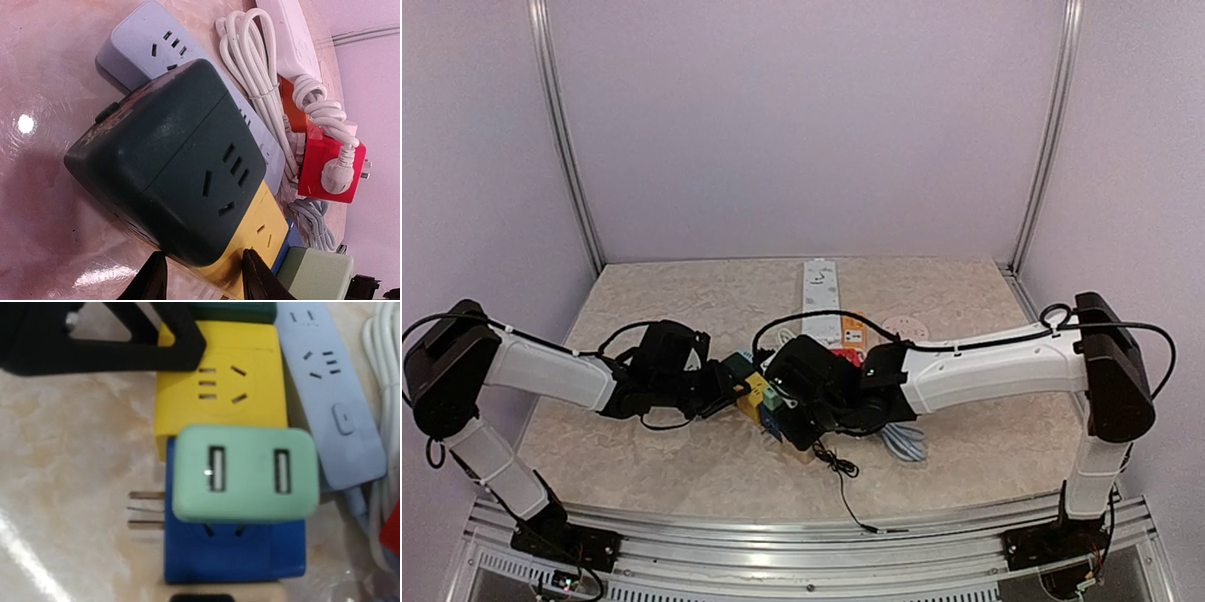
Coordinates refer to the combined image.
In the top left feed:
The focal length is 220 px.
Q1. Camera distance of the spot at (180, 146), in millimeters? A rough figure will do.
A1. Approximately 63 millimeters

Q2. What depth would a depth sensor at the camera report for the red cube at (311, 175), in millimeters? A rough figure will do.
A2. Approximately 188 millimeters

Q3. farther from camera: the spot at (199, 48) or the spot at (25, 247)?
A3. The spot at (199, 48)

